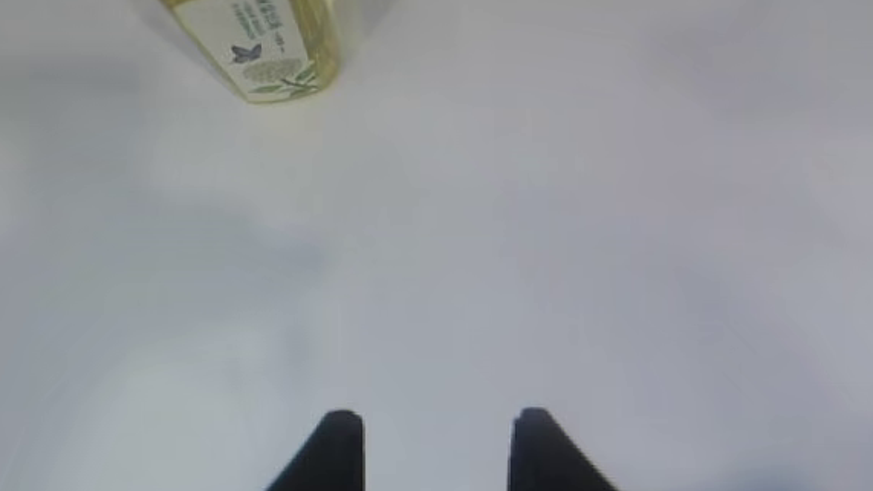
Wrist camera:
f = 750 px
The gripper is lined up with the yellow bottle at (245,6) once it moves 2.9 inches left and 2.4 inches up.
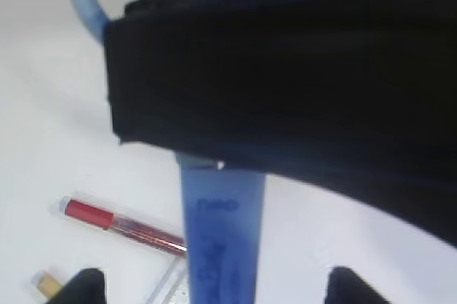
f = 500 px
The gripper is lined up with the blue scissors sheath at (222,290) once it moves 0.0 inches right and 0.4 inches up.
